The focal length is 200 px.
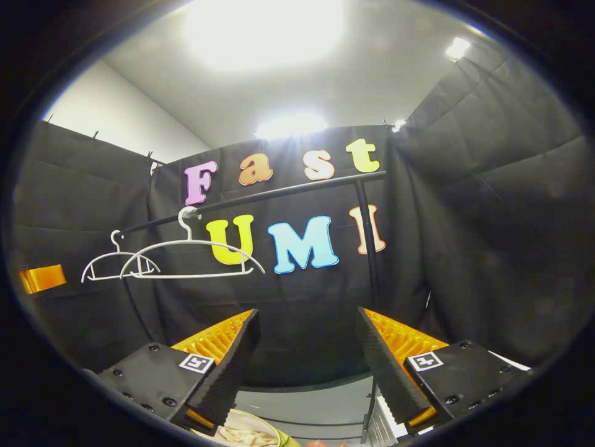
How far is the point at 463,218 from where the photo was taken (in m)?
0.659

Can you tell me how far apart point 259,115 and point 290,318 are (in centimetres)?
276.1

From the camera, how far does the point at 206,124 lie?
2.355 meters

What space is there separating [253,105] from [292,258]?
2357mm

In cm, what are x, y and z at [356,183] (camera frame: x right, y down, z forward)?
(11.2, -8.8, 36.0)

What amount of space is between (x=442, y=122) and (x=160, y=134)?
3.033 metres

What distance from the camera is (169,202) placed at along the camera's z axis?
1.138m

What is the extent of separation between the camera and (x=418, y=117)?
817mm

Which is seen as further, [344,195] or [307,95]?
[307,95]

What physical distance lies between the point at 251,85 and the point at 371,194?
2098 mm

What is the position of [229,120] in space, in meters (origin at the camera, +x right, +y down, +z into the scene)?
(-0.999, -1.680, 2.355)

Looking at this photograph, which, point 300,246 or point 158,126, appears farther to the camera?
point 158,126

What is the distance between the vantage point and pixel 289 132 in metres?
1.205

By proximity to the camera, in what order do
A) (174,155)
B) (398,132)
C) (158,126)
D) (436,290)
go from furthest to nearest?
(174,155) → (158,126) → (398,132) → (436,290)

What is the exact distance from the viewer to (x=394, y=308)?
0.966m

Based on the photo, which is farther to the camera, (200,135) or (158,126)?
(200,135)

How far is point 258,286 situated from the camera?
1005 millimetres

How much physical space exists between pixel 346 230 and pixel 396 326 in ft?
3.157

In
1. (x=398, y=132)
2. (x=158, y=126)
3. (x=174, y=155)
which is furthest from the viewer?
(x=174, y=155)

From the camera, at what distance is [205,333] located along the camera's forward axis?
0.300 ft

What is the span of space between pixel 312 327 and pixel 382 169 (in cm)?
113.6

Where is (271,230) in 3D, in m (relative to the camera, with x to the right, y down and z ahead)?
(-0.139, 0.043, 1.053)

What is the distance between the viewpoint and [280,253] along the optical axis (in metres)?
1.025
